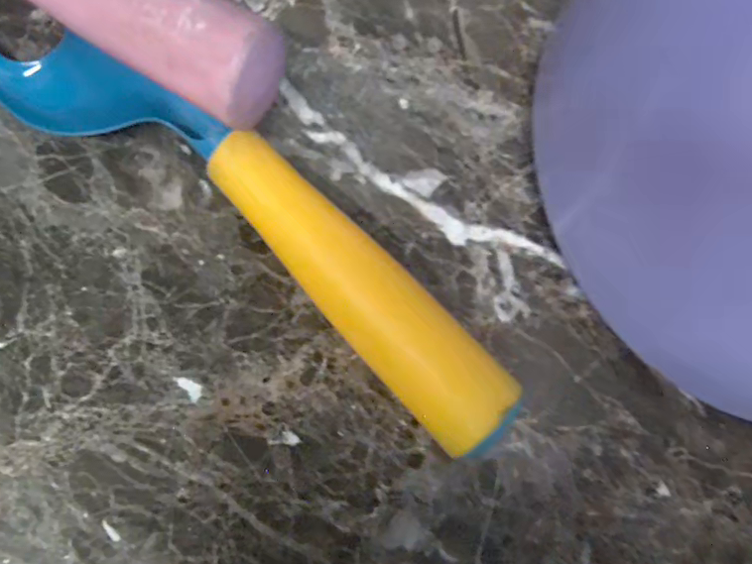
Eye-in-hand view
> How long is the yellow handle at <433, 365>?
~9.9 centimetres
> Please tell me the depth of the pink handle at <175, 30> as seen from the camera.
~16.0 centimetres
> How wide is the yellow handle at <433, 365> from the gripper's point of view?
~2.2 centimetres
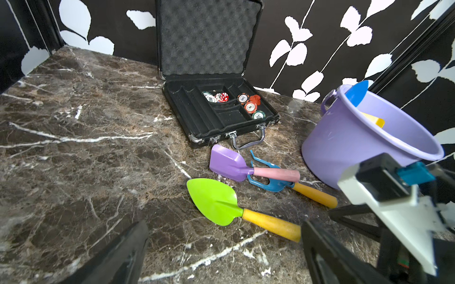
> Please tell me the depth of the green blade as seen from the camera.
~28.7 centimetres
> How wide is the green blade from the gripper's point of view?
~7.2 centimetres
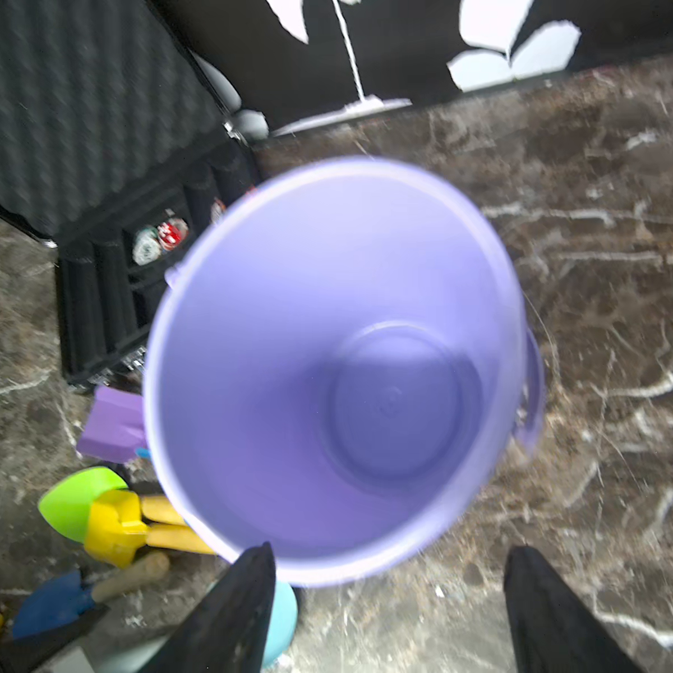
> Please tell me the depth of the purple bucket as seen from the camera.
~37.8 centimetres
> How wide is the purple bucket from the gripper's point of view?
~20.2 centimetres
